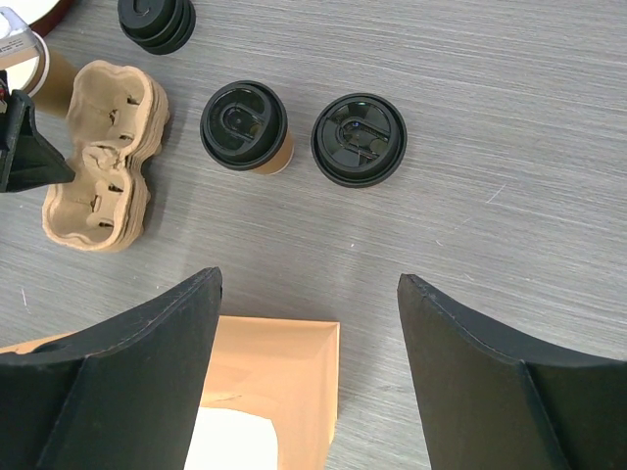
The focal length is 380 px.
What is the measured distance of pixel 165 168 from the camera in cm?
49.3

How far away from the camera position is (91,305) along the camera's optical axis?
19.58 inches

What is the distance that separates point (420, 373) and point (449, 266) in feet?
1.06

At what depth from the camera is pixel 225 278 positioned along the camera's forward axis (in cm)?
46.7

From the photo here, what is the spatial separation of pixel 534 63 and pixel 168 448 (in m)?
0.49

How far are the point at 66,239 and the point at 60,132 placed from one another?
0.638 feet

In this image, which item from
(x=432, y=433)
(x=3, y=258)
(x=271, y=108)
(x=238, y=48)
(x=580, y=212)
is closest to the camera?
(x=432, y=433)

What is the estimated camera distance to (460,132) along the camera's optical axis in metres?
0.43

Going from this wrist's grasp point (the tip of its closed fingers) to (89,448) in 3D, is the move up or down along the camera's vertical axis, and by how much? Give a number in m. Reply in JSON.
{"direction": "down", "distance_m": 0.021}

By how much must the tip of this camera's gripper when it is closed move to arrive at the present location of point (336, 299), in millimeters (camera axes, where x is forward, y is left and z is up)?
(292, -27, -56)

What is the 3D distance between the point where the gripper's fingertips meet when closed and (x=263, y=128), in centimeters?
24.2

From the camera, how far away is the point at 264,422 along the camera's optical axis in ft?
0.58

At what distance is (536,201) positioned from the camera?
410mm

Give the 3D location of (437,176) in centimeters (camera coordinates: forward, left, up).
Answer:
(43.1, -13.8, 6.5)

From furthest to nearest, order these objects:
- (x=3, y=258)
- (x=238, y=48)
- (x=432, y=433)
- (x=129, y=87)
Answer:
(x=3, y=258)
(x=238, y=48)
(x=129, y=87)
(x=432, y=433)

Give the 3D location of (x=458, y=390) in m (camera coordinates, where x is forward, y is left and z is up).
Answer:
(0.088, -0.033, -0.036)

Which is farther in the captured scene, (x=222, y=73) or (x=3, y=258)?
(x=3, y=258)

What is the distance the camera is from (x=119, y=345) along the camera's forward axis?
7.4 centimetres

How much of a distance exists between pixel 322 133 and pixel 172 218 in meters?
0.24

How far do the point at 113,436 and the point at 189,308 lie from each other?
0.141 ft

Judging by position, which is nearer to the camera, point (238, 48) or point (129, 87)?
point (129, 87)

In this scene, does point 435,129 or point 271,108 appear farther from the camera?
point 435,129

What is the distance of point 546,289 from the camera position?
40.2 cm

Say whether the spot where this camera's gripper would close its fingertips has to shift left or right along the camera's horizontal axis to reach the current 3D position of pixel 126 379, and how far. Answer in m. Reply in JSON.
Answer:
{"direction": "left", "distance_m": 0.035}

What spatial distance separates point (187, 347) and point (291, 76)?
42.6 cm

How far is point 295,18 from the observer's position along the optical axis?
477mm

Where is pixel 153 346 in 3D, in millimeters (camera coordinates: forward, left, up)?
(87, 37, -26)
